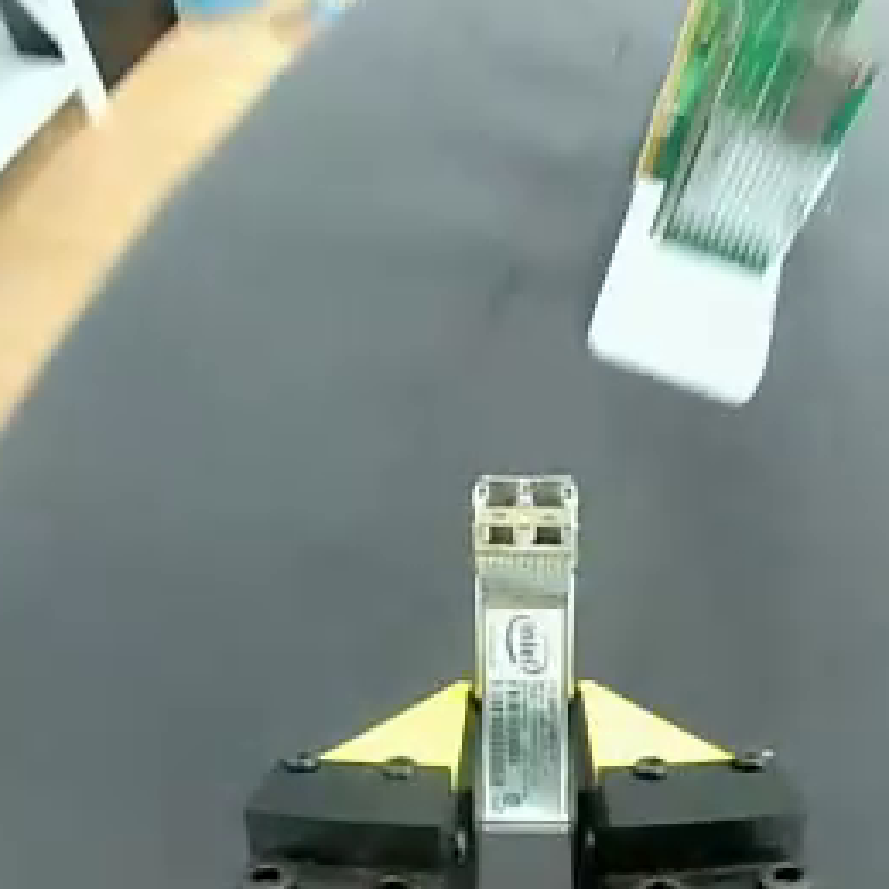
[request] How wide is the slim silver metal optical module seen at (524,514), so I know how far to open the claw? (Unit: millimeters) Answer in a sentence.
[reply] Width-wise, the slim silver metal optical module seen at (524,514) comes in at 16 millimeters.
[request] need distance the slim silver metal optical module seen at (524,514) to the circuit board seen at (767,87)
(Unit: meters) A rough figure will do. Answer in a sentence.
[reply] Measured point to point, the slim silver metal optical module seen at (524,514) and the circuit board seen at (767,87) are 0.18 meters apart.
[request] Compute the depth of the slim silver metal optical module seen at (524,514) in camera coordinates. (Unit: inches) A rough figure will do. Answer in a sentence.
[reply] The range from the camera to the slim silver metal optical module seen at (524,514) is 5 inches.
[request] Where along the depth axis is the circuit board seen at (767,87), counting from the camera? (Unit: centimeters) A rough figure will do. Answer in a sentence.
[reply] In camera coordinates, the circuit board seen at (767,87) has a depth of 22 centimeters.
